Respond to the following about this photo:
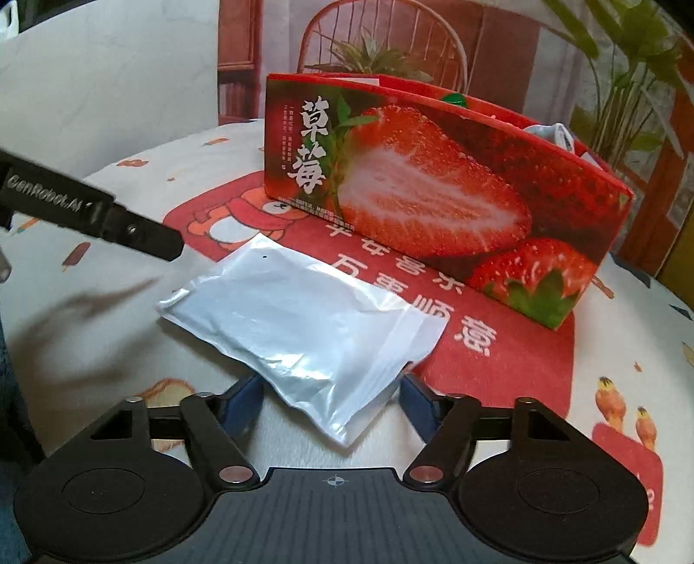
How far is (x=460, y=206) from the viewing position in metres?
0.217

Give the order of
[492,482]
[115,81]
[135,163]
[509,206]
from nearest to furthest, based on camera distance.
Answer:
[492,482]
[509,206]
[135,163]
[115,81]

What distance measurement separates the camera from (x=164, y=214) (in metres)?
0.293

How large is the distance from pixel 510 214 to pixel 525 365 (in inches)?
4.17

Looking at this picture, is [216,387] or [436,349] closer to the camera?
[216,387]

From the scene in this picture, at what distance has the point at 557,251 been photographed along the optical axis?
7.42 inches

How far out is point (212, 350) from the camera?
0.170m

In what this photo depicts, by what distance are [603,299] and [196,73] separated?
1.316 metres

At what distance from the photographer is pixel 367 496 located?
0.169 feet

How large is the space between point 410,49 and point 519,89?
0.234 meters

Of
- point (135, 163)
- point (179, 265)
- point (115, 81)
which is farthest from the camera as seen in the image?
point (115, 81)

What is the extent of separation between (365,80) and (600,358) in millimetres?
423

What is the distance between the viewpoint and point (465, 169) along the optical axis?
0.199 m

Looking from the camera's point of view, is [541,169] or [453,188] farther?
[453,188]

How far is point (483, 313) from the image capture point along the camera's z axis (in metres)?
0.230

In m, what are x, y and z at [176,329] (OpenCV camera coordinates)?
(-0.097, 0.017, 0.182)

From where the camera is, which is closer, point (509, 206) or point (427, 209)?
point (509, 206)

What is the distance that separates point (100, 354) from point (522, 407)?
0.214 m

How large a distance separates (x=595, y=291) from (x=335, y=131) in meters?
0.319

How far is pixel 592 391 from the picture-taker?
178 mm

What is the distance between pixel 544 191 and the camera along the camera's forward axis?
173 mm

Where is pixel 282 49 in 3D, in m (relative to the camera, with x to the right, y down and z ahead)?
(-0.135, -0.652, 0.645)

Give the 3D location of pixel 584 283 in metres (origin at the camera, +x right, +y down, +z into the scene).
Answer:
(0.184, -0.013, 0.186)
